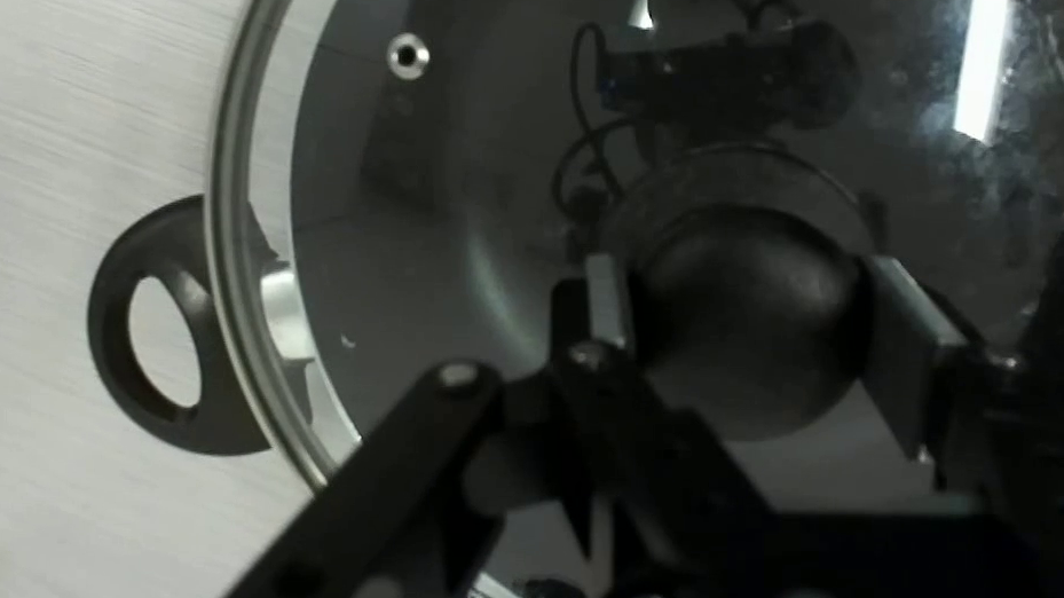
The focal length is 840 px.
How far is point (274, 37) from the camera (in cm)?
21.0
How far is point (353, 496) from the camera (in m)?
0.095
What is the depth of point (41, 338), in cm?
41.1
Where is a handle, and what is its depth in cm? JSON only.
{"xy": [211, 427], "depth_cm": 26.7}
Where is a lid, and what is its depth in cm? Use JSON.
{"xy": [898, 13], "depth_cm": 19.8}
